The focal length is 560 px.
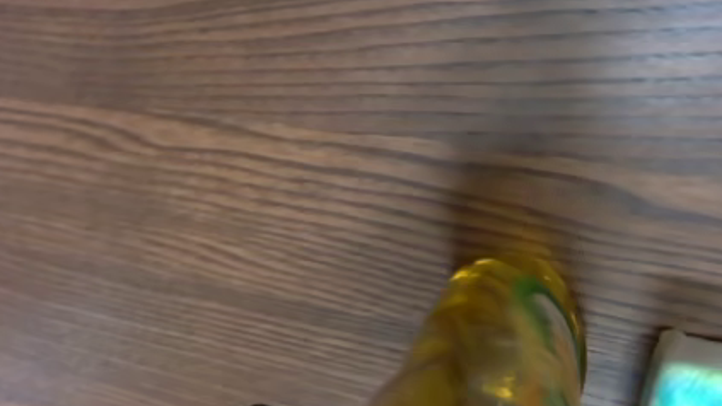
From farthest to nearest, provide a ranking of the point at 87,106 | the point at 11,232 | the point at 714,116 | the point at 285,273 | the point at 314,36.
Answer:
the point at 11,232
the point at 87,106
the point at 285,273
the point at 314,36
the point at 714,116

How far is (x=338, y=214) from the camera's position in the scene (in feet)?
0.733

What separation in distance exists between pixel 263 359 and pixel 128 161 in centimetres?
10.5

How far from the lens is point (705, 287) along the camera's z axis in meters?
0.179

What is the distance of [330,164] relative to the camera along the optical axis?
0.726 ft

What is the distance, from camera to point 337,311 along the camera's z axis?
231 mm

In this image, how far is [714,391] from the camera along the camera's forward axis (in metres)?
0.156

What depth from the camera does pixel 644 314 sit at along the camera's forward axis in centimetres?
18.7

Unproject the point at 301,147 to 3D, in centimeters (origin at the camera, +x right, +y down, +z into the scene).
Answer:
(-2.3, -2.1, 22.4)

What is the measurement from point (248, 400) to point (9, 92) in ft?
0.583

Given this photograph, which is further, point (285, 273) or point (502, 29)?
point (285, 273)

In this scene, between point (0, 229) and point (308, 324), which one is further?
point (0, 229)

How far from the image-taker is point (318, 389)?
240 millimetres

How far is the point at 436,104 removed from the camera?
203mm

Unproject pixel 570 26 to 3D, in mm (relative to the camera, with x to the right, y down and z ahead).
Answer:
(70, -59, 183)

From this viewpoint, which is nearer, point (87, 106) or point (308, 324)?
point (308, 324)

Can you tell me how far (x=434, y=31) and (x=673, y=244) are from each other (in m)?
0.112

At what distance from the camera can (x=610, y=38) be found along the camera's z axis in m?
0.179

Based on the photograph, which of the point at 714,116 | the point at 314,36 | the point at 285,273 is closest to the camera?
the point at 714,116

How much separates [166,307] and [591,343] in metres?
0.186

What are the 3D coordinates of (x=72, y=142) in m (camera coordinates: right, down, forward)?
(-0.128, -0.027, 0.264)

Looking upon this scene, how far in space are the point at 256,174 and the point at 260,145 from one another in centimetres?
1.2

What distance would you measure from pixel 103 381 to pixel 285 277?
12.2 cm
